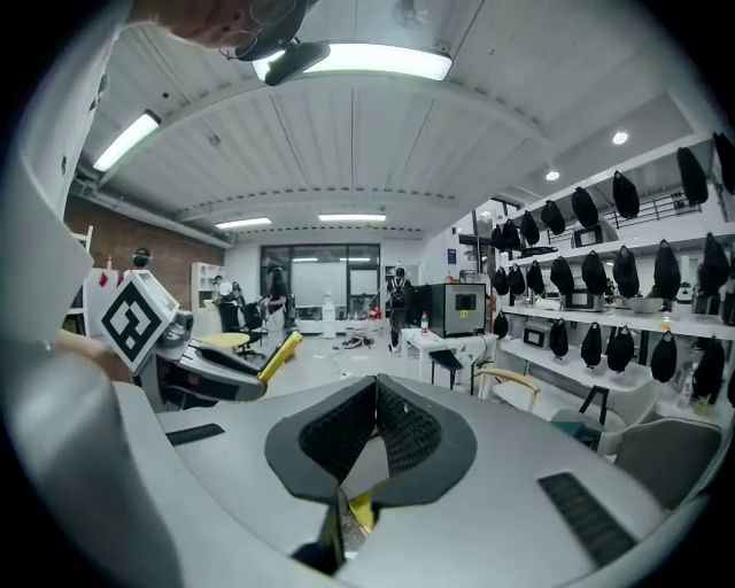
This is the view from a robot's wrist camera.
Operator: Compute the depth of the knife at (280, 354) in camera coordinates.
1: 0.2m
2: 0.1m
Robot: 1
Operator: Work out whether the spot at pixel (425, 315) or the spot at pixel (262, 187) is the more distant one.
1: the spot at pixel (262, 187)
2: the spot at pixel (425, 315)
Robot: 1
Operator: Depth check: which is nearer the camera, the spot at pixel (409, 183) or the spot at pixel (516, 280)?
1: the spot at pixel (516, 280)
2: the spot at pixel (409, 183)
Robot: 1
Operator: distance camera the spot at pixel (377, 292)
1: 4.8m
2: 2.3m
3: 1.1m
Robot: 1
Operator: i need the depth for the spot at pixel (249, 256)
1: 8.1m
2: 4.3m
Robot: 2
Operator: depth from camera for the spot at pixel (391, 180)
1: 2.4m
2: 1.2m
3: 0.8m
4: 1.7m
Robot: 1
